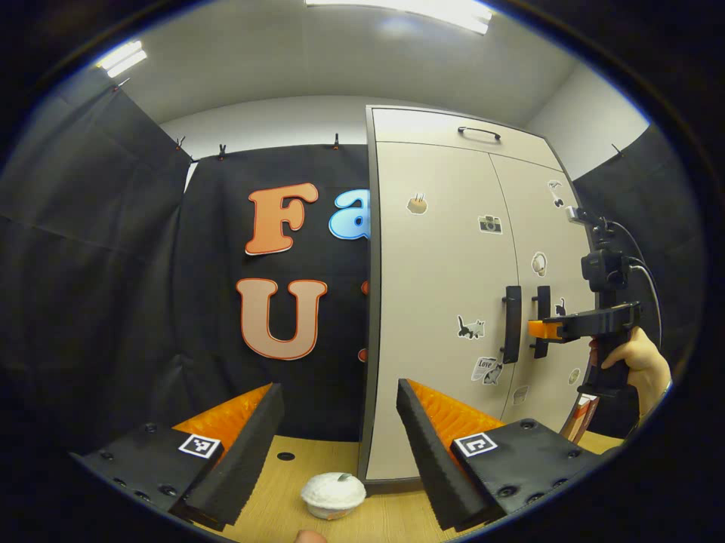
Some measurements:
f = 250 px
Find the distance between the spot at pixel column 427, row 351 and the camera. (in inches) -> The spot at pixel column 427, row 351 appears at a camera distance of 14.5 inches.
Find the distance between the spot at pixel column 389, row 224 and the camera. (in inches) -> The spot at pixel column 389, row 224 appears at a camera distance of 16.1 inches.
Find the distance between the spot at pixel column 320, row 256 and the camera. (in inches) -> The spot at pixel column 320, row 256 appears at a camera distance of 33.1 inches.
